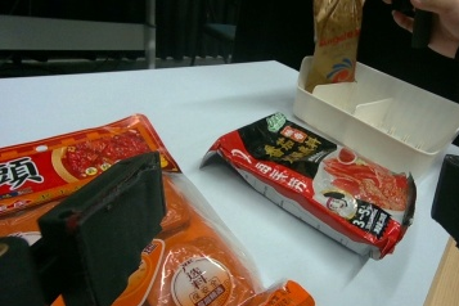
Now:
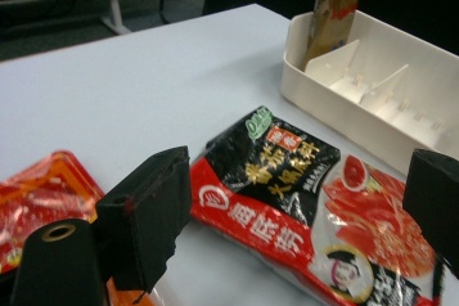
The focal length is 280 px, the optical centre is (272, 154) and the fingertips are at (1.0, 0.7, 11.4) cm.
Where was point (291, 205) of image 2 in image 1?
[298, 167]
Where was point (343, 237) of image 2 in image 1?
[336, 185]
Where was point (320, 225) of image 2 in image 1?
[319, 178]
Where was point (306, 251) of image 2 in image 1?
[308, 191]
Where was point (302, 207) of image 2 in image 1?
[307, 169]
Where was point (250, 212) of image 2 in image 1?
[267, 168]
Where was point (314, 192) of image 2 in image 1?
[316, 162]
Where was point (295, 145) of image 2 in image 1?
[302, 139]
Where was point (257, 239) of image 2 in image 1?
[273, 181]
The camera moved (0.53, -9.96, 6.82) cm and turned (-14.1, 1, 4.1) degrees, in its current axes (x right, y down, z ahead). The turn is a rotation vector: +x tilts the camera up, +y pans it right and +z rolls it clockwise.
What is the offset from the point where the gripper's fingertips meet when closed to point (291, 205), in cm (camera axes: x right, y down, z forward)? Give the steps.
In image 1: (298, 167)
Lens distortion: small
Corrected for the turn = (298, 167) rotated by (14.1, -1, -4.1) degrees = (292, 96)
Disparity in y = 96 - 205 = -109 px
Pixels from centre = 96 - 154 = -58 px
Depth = (focal length * move down - pixels from centre * move ahead) / disparity = (280 * (-9.96) - (-58) * 6.82) / (-109) = (-2788.8 - (-395.56)) / (-109) = -2393.24 / (-109) = 22.0 cm
Right of the camera = (x - centre x) * depth / focal length = (291 - 272) * 22.0 / 280 = 1.5 cm
Down from the camera = (y - centre y) * depth / focal length = (205 - 154) * 22.0 / 280 = 4.0 cm
From the fingertips = (right, down, depth) - fingertips = (1.5, 4.0, 22.0) - (1.0, 0.7, 11.4) = (0.5, 3.3, 10.6) cm
Would the fingertips close on that exact spot? no
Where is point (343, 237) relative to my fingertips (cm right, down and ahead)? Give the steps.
In image 1: (336, 185)
Lens distortion: small
Corrected for the turn = (336, 185) rotated by (14.1, -1, -4.1) degrees = (331, 111)
Disparity in y = 111 - 237 = -126 px
Pixels from centre = 111 - 154 = -43 px
Depth = (focal length * move down - pixels from centre * move ahead) / disparity = (280 * (-9.96) - (-43) * 6.82) / (-126) = (-2788.8 - (-293.26)) / (-126) = -2495.54 / (-126) = 19.8 cm
Right of the camera = (x - centre x) * depth / focal length = (343 - 272) * 19.8 / 280 = 5.0 cm
Down from the camera = (y - centre y) * depth / focal length = (237 - 154) * 19.8 / 280 = 5.9 cm
From the fingertips = (right, down, depth) - fingertips = (5.0, 5.9, 19.8) - (1.0, 0.7, 11.4) = (4.0, 5.2, 8.4) cm
Would the fingertips close on that exact spot? no
